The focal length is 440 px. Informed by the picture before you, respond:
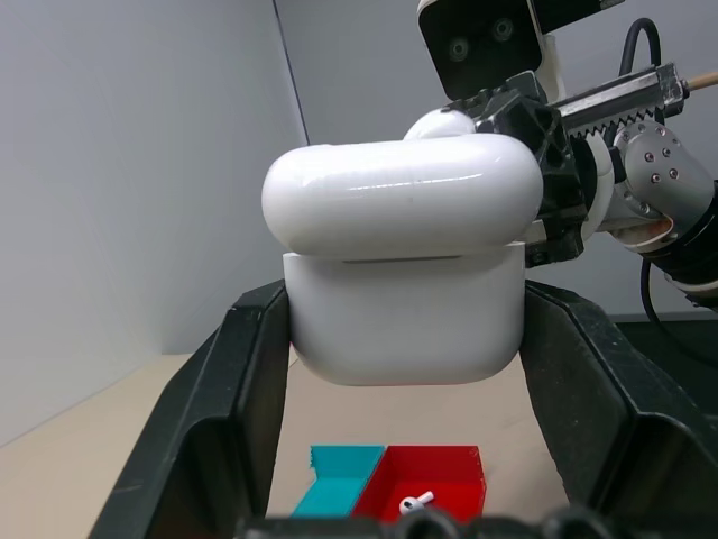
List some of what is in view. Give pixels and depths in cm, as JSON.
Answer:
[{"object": "white case", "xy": [404, 275], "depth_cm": 8.6}]

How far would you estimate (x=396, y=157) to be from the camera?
0.238ft

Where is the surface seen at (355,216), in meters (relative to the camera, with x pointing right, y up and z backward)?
(-0.001, 0.009, -0.073)

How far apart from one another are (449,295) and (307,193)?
34 millimetres

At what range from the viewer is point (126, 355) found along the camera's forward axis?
832 mm

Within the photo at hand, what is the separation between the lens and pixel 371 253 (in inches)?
3.08

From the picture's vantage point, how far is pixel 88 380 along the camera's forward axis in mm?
757

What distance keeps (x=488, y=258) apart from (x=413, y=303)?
0.017 meters

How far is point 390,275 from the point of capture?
0.086 metres

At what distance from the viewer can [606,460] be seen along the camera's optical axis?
0.063 meters

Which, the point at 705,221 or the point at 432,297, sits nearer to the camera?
the point at 432,297

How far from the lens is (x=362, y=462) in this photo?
0.350m

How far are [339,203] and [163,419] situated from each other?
41 mm

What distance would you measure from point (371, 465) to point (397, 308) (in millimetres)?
297

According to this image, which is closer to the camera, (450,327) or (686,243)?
(450,327)

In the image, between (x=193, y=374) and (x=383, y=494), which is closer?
(x=193, y=374)

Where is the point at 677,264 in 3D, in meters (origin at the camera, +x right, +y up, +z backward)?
(0.192, 0.005, -0.263)

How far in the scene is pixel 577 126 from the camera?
0.434 ft
